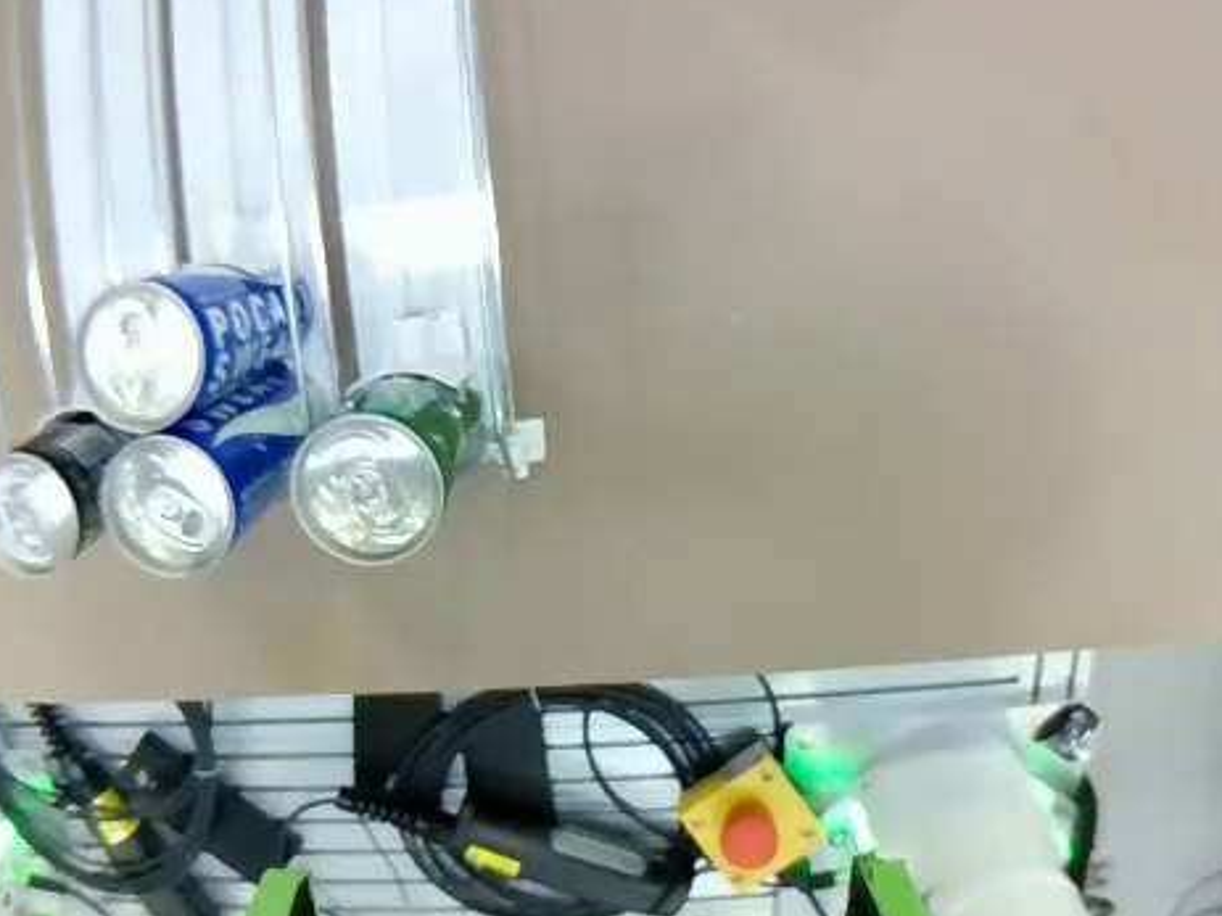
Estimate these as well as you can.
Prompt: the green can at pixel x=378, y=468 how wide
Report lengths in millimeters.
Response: 46

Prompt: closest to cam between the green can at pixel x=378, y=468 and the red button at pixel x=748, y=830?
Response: green can

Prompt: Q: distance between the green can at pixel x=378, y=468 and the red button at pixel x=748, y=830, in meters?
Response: 0.380

